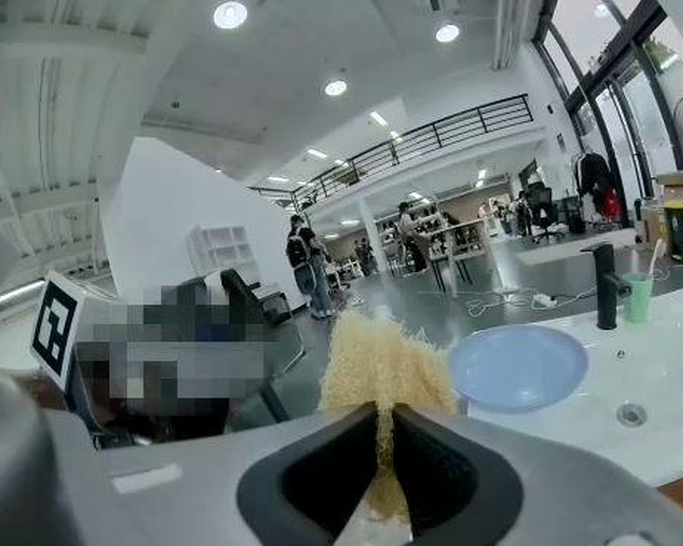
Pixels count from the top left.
Are the camera and the surface at (185,196) separated by more than 6 meters?
Answer: no
Are the camera and the surface at (218,179) separated by more than 9 meters?
Answer: no
Are the camera and the surface at (234,160) separated by more than 3.5 meters?
Answer: yes
Are the camera and the surface at (188,241) separated by more than 6.8 meters?
Answer: no
Are the camera and the surface at (388,129) separated by more than 12 meters?
Answer: no
Are the camera and the surface at (470,354) separated by more than 0.9 meters?
Answer: no
Say the depth of the surface at (386,132).
Answer: 6.24 meters
